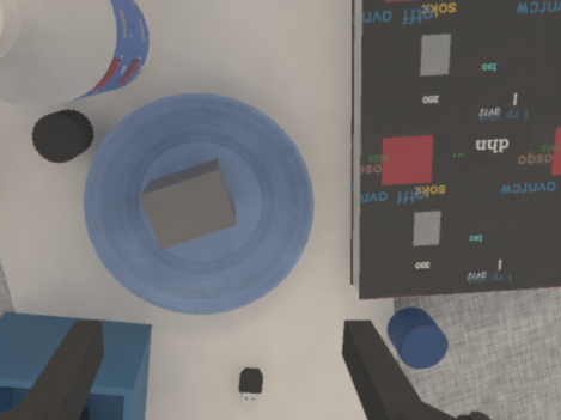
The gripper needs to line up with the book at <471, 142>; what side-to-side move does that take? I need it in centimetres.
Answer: right by 16.3 cm
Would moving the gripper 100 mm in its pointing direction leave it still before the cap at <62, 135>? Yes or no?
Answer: yes
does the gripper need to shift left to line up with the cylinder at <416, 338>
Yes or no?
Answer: no
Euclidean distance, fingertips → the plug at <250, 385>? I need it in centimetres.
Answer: 25.5 cm
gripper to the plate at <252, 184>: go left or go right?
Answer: right
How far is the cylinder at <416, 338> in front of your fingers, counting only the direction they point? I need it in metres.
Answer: 0.174 m
